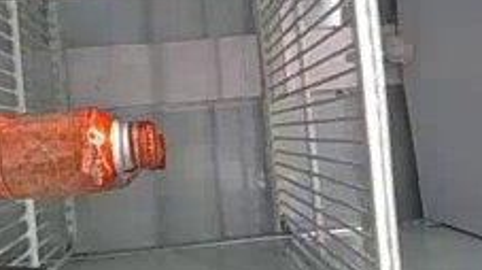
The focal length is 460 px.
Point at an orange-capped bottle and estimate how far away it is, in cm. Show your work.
Location: (75, 154)
Opposite edges: (65, 112), (71, 195)
Apparent size = √((71 - 65)² + (195 - 112)²) = 83 px
Real size ≈ 6.1 cm
Distance from the camera = focal length · real size / apparent size = 460 · 6.1 / 83 = 33.8 cm
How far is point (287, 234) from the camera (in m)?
0.596
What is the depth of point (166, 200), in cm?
64.1
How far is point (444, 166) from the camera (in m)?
0.569
